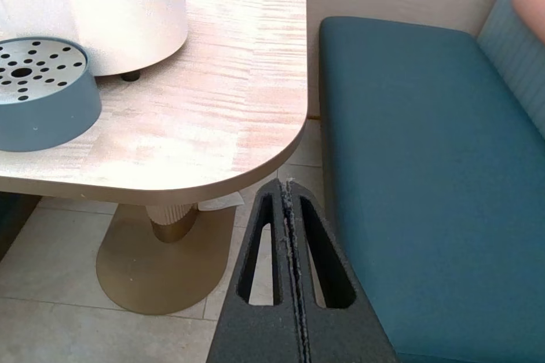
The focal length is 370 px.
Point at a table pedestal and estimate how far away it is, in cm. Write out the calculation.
Pixel: (163, 252)
Opposite edges: (98, 254), (226, 263)
Apparent size = sqrt((226 - 98)**2 + (263 - 254)**2) = 128 px
True size ~ 38.2 cm
Distance from the camera = focal length * true size / apparent size = 370 * 38.2 / 128 = 110.4 cm
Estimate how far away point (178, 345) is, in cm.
94.2
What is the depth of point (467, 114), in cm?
87.8
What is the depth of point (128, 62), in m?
0.399
